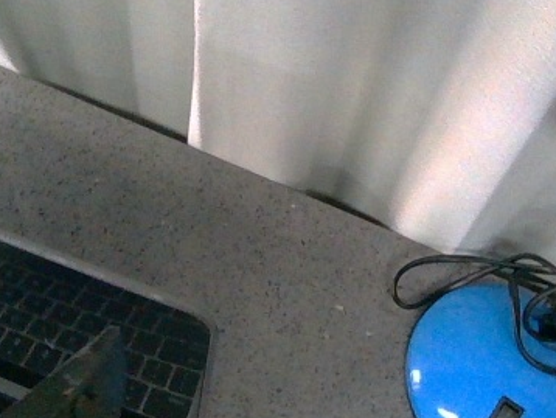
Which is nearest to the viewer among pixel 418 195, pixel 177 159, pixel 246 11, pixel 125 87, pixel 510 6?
pixel 510 6

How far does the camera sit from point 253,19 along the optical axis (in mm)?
338

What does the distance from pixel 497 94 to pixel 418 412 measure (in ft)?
0.640

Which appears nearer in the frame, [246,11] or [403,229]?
[246,11]

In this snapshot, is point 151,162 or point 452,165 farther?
point 151,162

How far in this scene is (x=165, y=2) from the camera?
16.10 inches

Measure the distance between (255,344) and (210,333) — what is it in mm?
29

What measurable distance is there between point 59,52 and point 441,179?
31.1 cm

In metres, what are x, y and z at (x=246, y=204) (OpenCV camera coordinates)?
(-0.023, -0.003, 0.447)

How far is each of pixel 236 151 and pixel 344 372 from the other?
0.565ft

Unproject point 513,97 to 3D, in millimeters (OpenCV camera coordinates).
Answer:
(120, -57, 310)

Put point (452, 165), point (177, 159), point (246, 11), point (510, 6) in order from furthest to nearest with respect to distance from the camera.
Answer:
point (177, 159) → point (452, 165) → point (246, 11) → point (510, 6)

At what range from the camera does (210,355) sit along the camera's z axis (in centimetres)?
38.5

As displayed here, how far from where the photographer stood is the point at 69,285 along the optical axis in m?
0.396

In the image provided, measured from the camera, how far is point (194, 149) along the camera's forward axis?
0.466 meters

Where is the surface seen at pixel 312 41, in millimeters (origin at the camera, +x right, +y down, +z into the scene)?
(20, -94, 345)

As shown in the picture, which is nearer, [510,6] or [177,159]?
[510,6]

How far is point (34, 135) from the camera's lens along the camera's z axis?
0.455 metres

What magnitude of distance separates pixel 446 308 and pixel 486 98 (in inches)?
5.92

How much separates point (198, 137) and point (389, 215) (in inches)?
6.06

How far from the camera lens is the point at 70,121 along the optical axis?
465 millimetres

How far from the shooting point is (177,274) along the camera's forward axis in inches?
16.19

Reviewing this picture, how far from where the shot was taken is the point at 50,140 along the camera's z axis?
0.454 meters
